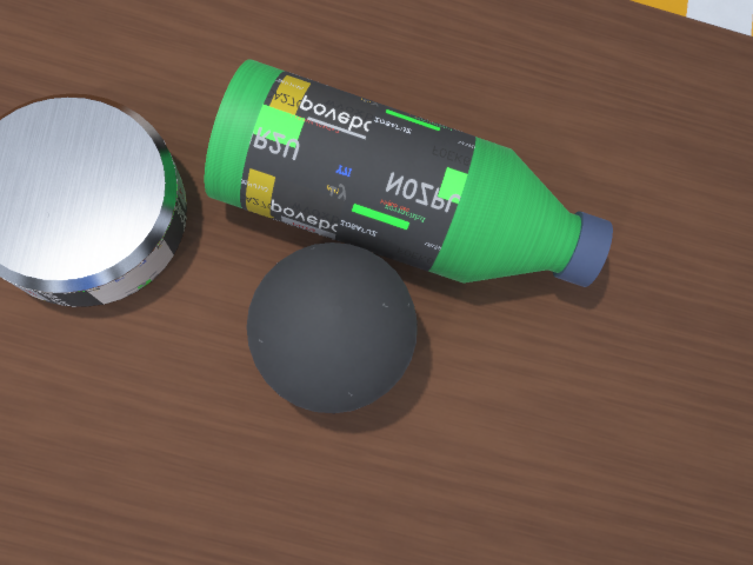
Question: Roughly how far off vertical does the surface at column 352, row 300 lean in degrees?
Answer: Around 80 degrees.

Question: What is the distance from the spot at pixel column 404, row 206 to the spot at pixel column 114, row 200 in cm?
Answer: Around 11.5 cm.

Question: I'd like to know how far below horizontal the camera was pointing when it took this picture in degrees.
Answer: Around 75 degrees.

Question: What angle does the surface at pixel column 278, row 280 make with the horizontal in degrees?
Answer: Around 50 degrees.

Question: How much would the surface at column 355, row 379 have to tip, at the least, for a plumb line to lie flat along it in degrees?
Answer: Around 42 degrees.

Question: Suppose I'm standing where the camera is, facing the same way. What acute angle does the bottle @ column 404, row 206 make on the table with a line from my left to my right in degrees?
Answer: Around 18 degrees.

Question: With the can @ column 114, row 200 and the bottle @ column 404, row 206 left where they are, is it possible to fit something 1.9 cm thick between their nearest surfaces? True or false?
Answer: False.

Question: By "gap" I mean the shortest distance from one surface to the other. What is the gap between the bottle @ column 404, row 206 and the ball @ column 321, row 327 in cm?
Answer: Around 0.4 cm.

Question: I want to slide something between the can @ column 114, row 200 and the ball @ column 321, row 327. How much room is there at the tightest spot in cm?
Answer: Around 4.4 cm.

